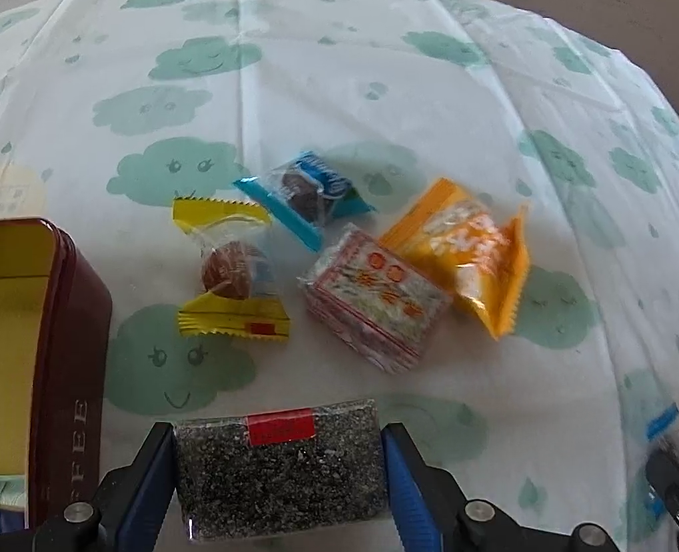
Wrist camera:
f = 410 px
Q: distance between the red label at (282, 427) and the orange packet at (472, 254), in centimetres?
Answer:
The red label at (282, 427) and the orange packet at (472, 254) sit about 10.0 cm from each other.
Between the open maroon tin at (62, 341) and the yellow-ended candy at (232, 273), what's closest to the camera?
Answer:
When the open maroon tin at (62, 341) and the yellow-ended candy at (232, 273) are compared by distance to the camera, the closer is the open maroon tin.
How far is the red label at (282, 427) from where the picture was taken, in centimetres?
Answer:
Relative to the camera, the red label at (282, 427) sits at a depth of 10.2 cm.
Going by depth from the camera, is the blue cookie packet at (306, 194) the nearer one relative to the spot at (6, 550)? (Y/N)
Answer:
N
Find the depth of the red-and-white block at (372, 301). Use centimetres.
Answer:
The estimated depth of the red-and-white block at (372, 301) from the camera is 14.4 cm.
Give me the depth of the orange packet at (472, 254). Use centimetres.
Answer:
The orange packet at (472, 254) is at a depth of 15.8 cm.
